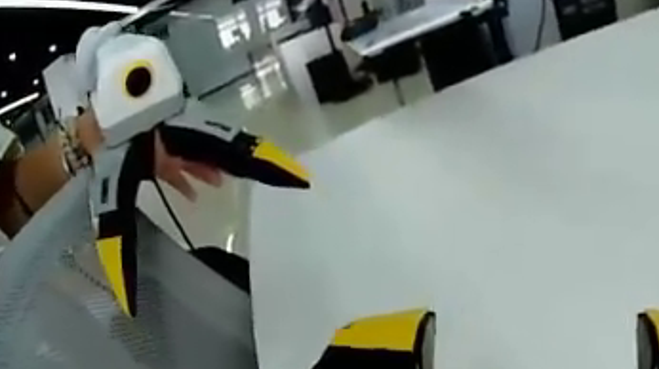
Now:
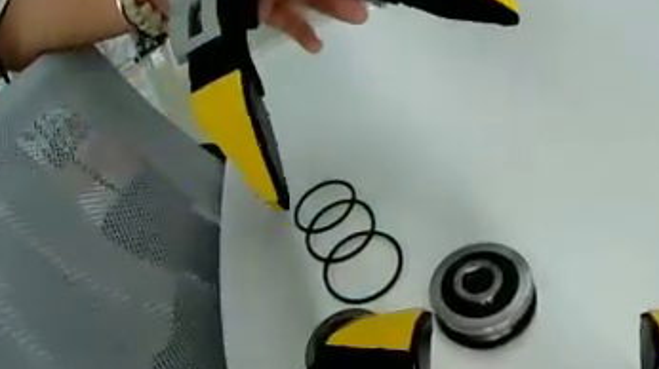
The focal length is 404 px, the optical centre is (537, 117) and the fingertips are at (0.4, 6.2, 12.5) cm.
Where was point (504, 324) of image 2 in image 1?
out of view
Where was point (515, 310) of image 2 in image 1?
out of view
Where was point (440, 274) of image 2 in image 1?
out of view
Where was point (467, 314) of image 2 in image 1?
out of view
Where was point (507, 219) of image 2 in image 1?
[521, 345]
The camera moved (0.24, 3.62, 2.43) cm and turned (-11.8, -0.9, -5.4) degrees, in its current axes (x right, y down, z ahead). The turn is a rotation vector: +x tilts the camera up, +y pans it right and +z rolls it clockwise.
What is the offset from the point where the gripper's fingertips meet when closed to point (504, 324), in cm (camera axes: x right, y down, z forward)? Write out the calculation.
In image 1: out of view, so can't triangulate
Depth ~ 13.5 cm
Right of the camera ~ -1.2 cm
Down from the camera ~ 7.7 cm
Offset = (right, down, depth) - fingertips = (-1.2, 7.7, 13.5) - (0.4, 6.2, 12.5) = (-1.6, 1.5, 1.0) cm
Between the fingers? maybe
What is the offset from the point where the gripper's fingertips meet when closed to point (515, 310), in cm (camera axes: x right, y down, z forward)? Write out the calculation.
In image 1: out of view, so can't triangulate
Depth ~ 13.8 cm
Right of the camera ~ -0.8 cm
Down from the camera ~ 7.2 cm
Offset = (right, down, depth) - fingertips = (-0.8, 7.2, 13.8) - (0.4, 6.2, 12.5) = (-1.2, 1.0, 1.3) cm
Between the fingers? maybe
